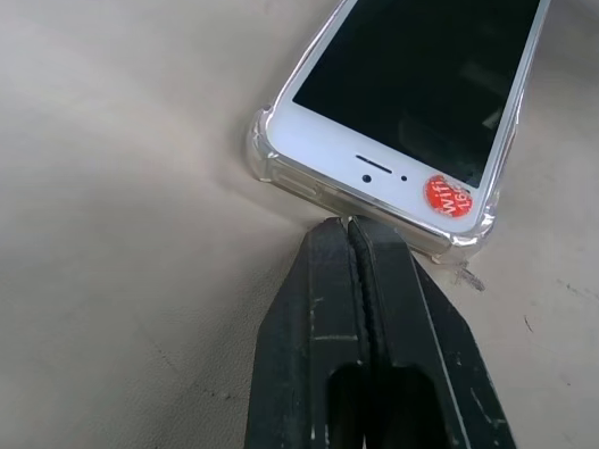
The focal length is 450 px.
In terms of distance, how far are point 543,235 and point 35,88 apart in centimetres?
13.4

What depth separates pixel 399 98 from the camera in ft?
0.38

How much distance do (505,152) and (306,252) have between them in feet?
0.22

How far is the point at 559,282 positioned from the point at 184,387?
9.2 cm

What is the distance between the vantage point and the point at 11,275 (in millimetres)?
92

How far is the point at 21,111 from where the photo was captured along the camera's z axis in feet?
0.35

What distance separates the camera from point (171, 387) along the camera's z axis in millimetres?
87

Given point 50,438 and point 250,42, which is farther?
point 250,42

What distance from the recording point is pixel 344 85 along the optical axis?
4.53 inches

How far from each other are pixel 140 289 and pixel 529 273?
9.2 centimetres

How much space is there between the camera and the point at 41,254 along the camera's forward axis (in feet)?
0.31

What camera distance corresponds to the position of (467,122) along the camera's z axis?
117mm

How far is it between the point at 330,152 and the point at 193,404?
0.06m

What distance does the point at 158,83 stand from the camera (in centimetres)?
11.5

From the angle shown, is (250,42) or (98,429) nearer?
(98,429)

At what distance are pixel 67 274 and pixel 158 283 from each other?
0.02 meters

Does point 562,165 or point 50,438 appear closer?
point 50,438

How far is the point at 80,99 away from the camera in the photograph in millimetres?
110

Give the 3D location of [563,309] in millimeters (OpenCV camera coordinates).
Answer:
(64, 21, 107)

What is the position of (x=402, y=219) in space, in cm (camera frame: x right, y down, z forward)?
(2.4, -0.1, 10.3)

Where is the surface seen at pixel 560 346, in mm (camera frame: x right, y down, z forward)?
(61, 28, 103)
